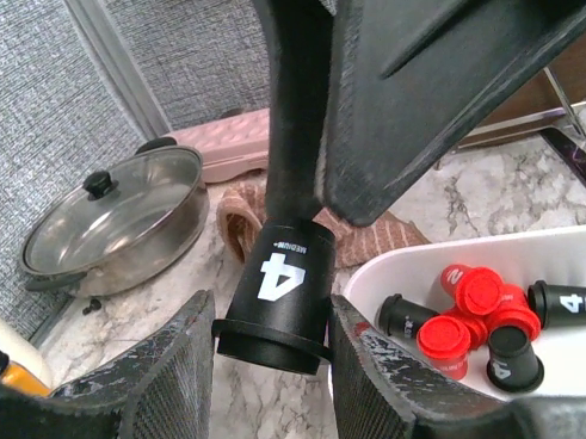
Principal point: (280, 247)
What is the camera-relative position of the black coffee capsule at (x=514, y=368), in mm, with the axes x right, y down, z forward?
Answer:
(153, 79, 303)
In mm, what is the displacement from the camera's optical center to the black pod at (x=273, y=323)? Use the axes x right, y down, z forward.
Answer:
(-2, 20, 125)
